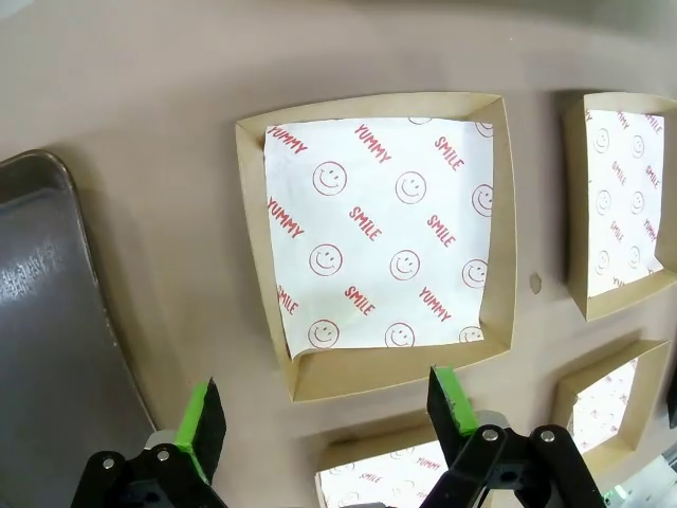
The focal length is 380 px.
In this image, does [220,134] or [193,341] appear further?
[193,341]

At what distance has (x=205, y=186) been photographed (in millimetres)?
190

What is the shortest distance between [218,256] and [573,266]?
22.6 cm

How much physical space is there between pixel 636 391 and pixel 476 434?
0.339m

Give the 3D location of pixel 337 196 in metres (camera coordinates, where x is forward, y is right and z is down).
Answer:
(0.200, 0.000, -0.033)

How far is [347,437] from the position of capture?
0.798ft

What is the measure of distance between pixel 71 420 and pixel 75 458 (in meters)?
0.041

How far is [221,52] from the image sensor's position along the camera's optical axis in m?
0.173

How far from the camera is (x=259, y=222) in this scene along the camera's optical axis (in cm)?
19.2

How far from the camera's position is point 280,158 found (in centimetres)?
18.9

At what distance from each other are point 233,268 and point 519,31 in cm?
22.5

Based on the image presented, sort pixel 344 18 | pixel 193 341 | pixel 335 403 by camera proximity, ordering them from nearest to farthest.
pixel 344 18 < pixel 193 341 < pixel 335 403

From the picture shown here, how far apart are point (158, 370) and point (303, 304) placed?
101mm

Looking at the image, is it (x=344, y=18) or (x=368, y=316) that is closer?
(x=344, y=18)

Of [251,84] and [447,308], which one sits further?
[447,308]

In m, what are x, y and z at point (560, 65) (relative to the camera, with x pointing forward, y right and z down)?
(0.199, 0.146, -0.127)

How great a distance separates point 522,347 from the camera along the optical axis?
24.7 cm

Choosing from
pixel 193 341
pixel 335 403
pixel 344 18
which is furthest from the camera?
pixel 335 403

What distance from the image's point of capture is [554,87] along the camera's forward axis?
0.202 m

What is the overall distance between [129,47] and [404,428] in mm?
295

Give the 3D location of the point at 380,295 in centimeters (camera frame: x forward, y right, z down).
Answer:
(21.9, 2.5, 2.1)

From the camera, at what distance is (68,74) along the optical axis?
16.0cm

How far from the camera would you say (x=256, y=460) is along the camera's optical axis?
0.782 ft
